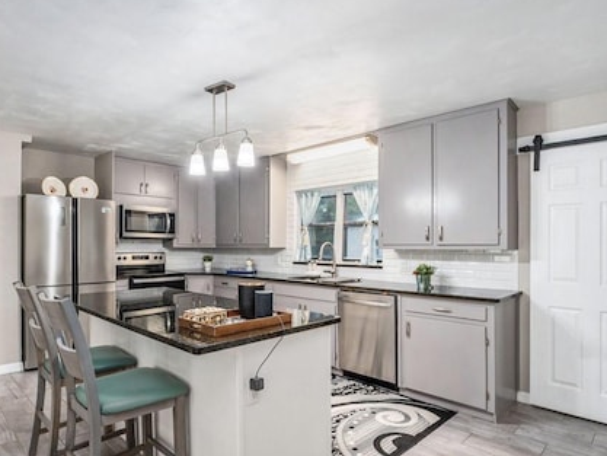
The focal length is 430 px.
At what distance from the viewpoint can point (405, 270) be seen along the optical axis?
14.2 ft

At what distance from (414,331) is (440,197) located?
115cm

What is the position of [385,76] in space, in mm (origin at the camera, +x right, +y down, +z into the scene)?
(531, -993, 2921)

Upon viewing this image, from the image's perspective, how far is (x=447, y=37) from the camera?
239 centimetres

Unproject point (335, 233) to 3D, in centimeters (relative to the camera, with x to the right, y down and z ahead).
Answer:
(37, 8, 508)

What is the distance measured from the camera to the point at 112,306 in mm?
2522

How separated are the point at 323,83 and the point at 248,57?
0.66 m

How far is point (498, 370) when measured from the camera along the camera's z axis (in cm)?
311

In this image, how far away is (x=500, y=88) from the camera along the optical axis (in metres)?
3.15

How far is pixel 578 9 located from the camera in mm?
2125

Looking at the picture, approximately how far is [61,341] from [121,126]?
2574 millimetres

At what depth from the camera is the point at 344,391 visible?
3.64 meters

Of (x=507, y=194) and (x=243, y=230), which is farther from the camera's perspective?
(x=243, y=230)

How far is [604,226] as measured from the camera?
10.3 ft

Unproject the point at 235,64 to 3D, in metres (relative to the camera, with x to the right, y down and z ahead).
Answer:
(-0.42, -0.99, 2.66)

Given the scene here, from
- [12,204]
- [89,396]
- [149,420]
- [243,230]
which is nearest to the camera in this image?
[89,396]

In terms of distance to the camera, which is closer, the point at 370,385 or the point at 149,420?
the point at 149,420

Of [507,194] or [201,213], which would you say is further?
[201,213]

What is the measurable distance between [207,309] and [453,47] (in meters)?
1.97

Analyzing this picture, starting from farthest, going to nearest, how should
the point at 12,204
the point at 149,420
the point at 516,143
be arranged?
the point at 12,204 → the point at 516,143 → the point at 149,420

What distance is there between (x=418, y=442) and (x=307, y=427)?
104cm

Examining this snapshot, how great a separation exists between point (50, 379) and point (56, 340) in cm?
41

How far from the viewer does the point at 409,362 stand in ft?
11.6
